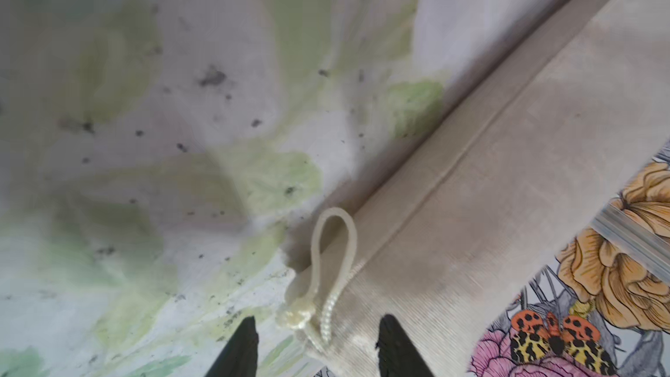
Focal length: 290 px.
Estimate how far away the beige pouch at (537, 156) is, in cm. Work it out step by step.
Real size ~ 7.4 cm
Endpoints: (467, 98), (600, 208)
Size in pixels = sqrt((600 - 467)**2 + (208 - 98)**2) = 173 px
Depth = focal length * real size / size in pixels = 290 * 7.4 / 173 = 12.4 cm
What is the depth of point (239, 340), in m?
0.082
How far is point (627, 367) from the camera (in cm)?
50.5
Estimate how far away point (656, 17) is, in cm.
12.5
